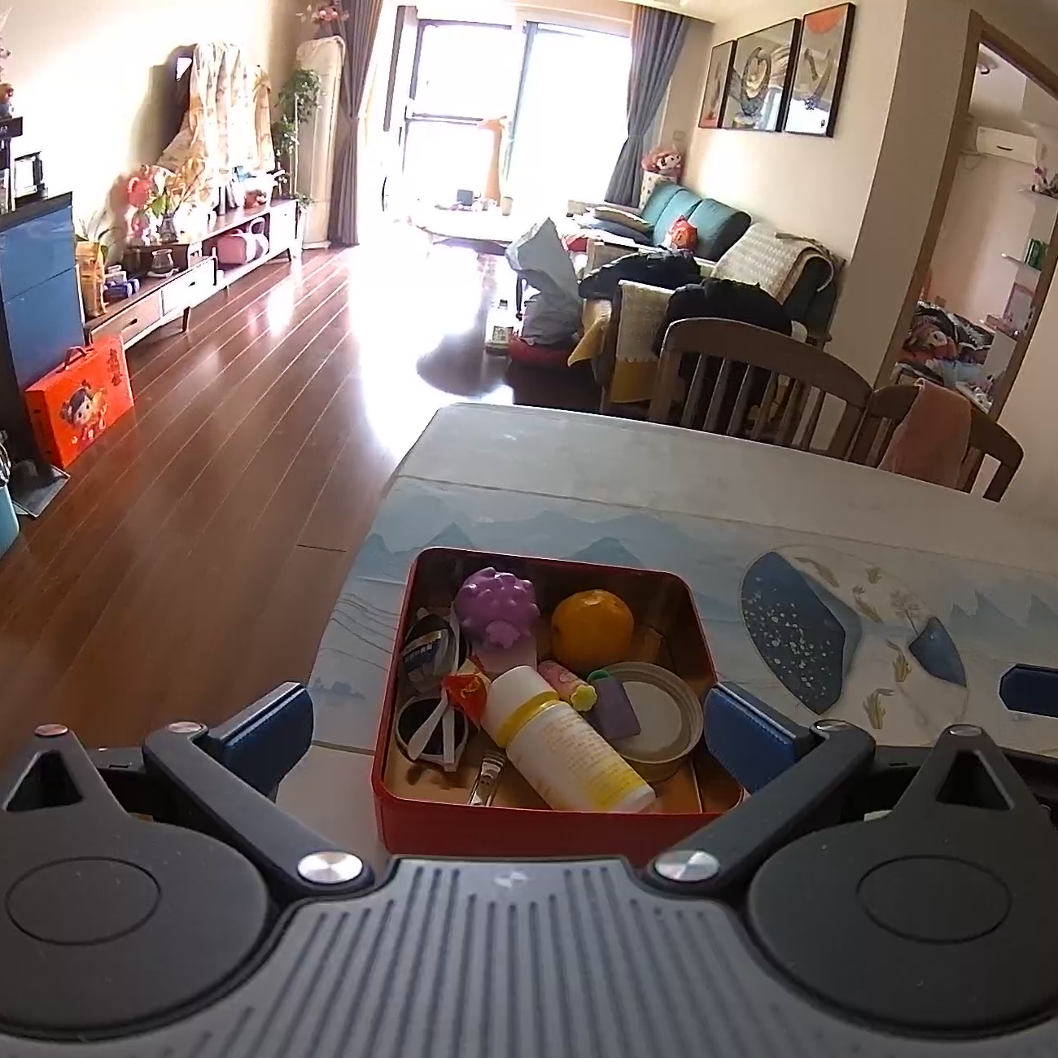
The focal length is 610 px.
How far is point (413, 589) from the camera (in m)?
0.370
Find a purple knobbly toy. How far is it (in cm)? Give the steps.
Location: (496, 608)
Edge pixels: (458, 593), (533, 625)
Span in the image = √((533 − 458)² + (625 − 593)²) = 82 px
Real span ≈ 4.8 cm
Depth = focal length × real span ÷ span in the image = 610 × 4.8 ÷ 82 = 35.7 cm
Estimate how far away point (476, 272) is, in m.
3.273
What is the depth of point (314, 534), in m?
1.591
